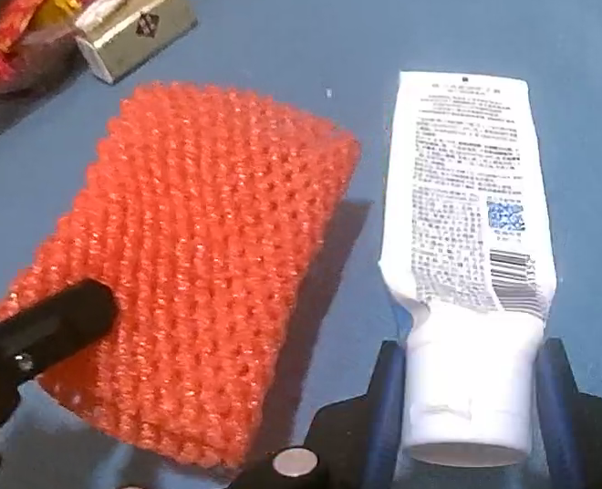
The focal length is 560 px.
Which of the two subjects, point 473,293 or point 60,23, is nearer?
point 473,293

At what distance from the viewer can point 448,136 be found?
6.45 inches

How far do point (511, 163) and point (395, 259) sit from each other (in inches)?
2.16

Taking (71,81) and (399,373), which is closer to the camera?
(399,373)

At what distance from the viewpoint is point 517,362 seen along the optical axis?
0.350 feet

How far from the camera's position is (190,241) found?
0.636 feet

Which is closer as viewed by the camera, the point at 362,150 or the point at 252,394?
the point at 252,394

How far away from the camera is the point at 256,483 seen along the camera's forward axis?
7.9 cm

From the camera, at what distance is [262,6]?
53.8 cm

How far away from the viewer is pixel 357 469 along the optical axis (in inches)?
3.26

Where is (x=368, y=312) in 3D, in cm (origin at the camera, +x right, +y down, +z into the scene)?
(2.7, 2.8, 22.8)

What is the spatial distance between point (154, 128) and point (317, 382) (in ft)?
0.385

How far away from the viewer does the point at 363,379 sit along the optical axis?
0.208 m

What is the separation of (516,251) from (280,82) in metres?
0.298

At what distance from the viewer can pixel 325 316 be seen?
0.773 ft

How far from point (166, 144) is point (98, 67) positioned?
0.412m

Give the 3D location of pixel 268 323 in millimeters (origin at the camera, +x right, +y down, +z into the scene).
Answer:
(-11, 26, 187)

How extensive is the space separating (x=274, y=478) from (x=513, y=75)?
28.4 centimetres

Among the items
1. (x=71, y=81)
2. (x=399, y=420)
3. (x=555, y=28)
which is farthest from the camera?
(x=71, y=81)

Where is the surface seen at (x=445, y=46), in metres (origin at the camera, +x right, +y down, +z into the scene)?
(0.092, -0.132, 0.347)

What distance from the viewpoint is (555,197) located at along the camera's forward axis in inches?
8.91

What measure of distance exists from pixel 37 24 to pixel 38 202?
0.333m

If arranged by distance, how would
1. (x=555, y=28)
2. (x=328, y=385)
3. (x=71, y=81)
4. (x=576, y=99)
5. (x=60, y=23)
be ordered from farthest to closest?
(x=71, y=81) > (x=60, y=23) > (x=555, y=28) > (x=576, y=99) > (x=328, y=385)
